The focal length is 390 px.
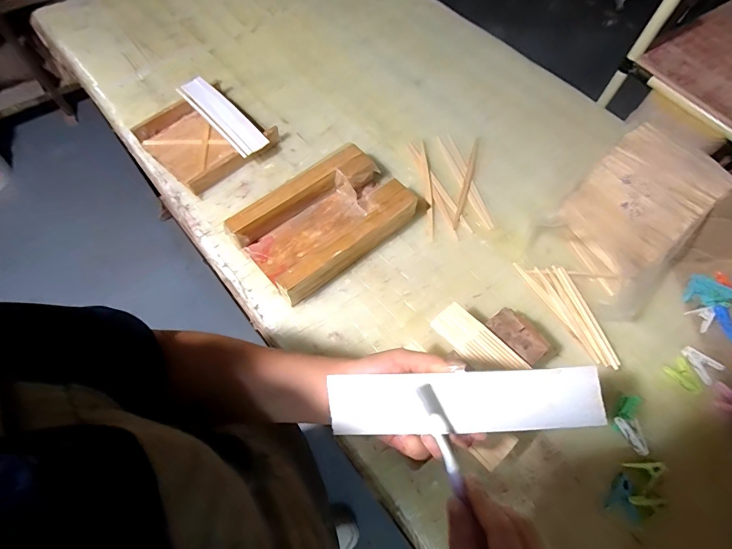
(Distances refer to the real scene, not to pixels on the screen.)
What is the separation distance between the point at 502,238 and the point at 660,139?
306mm

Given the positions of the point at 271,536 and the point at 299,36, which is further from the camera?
the point at 299,36

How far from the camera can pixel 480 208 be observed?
0.716 m

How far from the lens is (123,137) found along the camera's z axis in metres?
0.773

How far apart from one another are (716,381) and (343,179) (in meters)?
0.662

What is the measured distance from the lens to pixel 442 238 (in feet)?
2.245

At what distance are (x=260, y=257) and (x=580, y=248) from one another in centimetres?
55.8

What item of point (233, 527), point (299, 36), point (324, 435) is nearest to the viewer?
point (233, 527)

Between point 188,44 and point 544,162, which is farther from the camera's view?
point 188,44

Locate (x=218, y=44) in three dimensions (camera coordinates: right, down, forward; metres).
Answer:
(-0.351, -0.549, 0.921)

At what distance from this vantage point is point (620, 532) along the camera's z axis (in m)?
0.490

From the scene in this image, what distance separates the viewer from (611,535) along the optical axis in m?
0.488

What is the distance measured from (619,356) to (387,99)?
655 millimetres

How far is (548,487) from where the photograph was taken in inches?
20.53

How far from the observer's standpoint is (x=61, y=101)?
6.221 feet

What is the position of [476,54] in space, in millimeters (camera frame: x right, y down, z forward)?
(263, -525, 922)

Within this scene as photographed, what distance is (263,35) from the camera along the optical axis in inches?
36.52

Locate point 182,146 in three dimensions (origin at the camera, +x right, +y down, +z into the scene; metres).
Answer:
(-0.367, -0.255, 0.772)

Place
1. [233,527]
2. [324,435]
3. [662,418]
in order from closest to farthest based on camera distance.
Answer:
[233,527], [662,418], [324,435]

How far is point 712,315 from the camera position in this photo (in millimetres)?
621

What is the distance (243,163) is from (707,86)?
101.5 cm

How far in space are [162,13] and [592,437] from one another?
1299 millimetres

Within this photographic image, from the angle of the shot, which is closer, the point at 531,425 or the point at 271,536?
the point at 271,536
